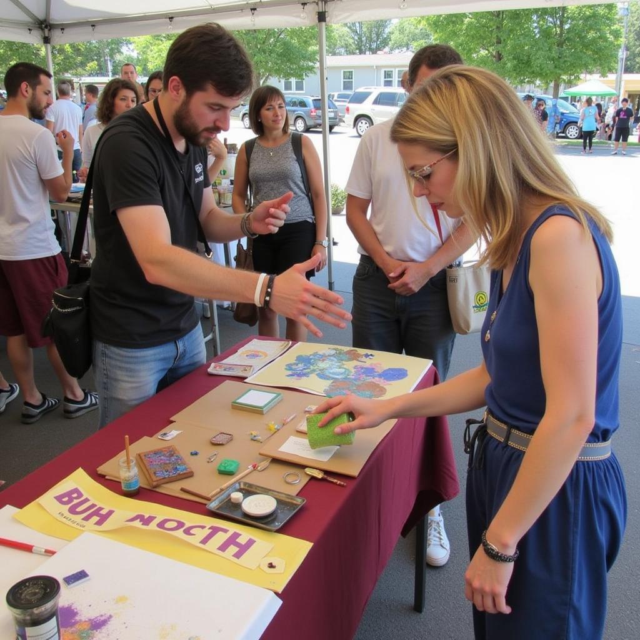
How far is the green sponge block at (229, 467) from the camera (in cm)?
112.9
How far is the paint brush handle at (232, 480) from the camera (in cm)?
110.0
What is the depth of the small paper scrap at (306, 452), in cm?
120.2
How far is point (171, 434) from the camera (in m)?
1.270
